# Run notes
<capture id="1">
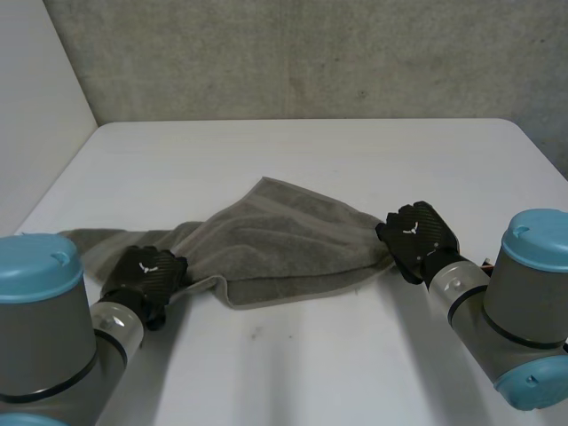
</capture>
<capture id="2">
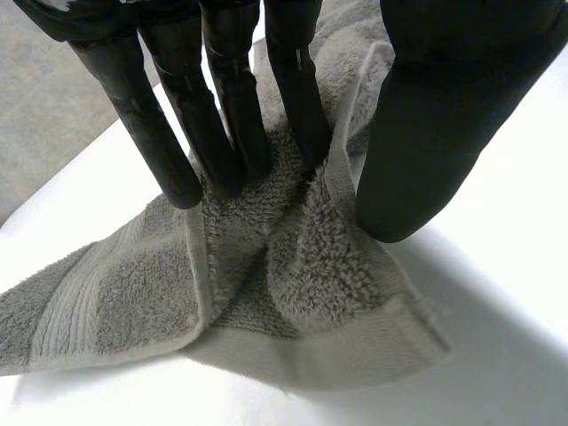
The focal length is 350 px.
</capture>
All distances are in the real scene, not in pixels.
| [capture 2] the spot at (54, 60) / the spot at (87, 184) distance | 23.8 centimetres |
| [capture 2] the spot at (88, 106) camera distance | 64.2 centimetres |
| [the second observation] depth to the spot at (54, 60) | 59.2 centimetres |
